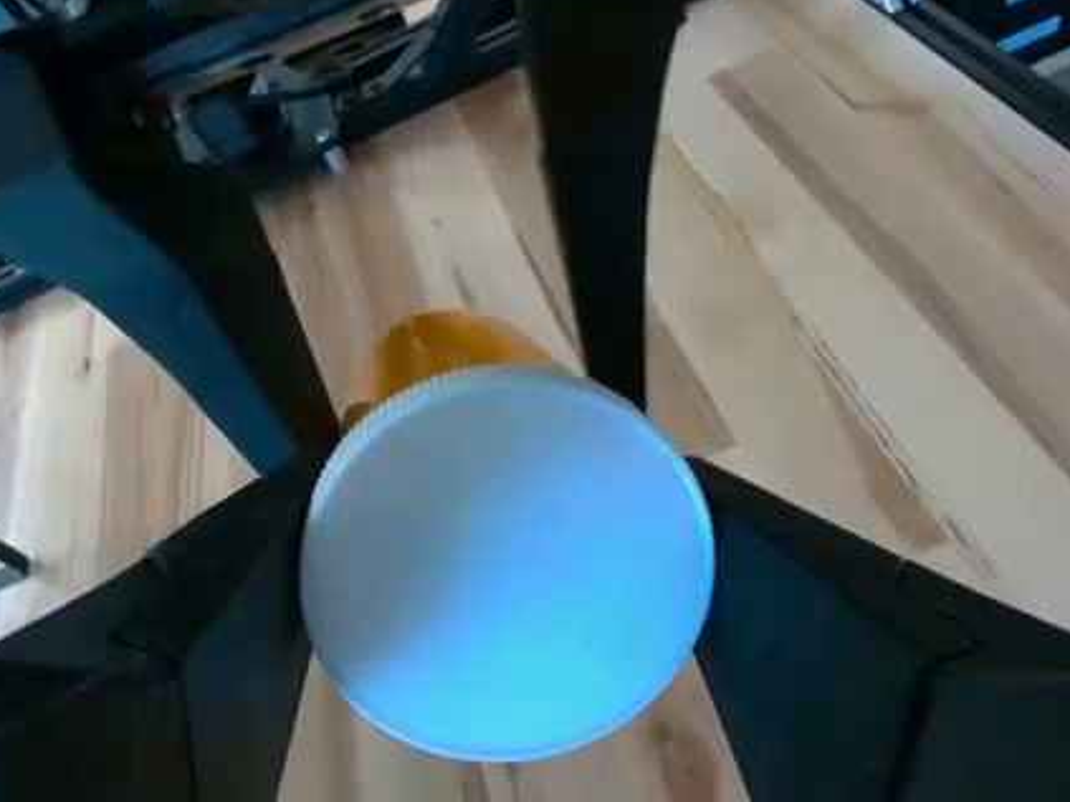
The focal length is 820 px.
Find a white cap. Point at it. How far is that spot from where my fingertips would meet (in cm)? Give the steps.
Where the fingertips would meet: at (511, 496), depth ≈ 11.0 cm
White cap: at (512, 557), depth ≈ 8.4 cm
Ahead = object depth - fingertip depth = 8.4 - 11.0 = -2.6 cm
Right of the fingertips ≈ -0.2 cm
Down from the fingertips ≈ 0.2 cm
Straight-line distance = √(ahead² + right² + down²) = √((-2.6)² + (-0.2)² + 0.2²) = 2.6 cm
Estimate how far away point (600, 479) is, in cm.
8.4
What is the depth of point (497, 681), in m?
0.086
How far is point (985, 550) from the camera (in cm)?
26.4
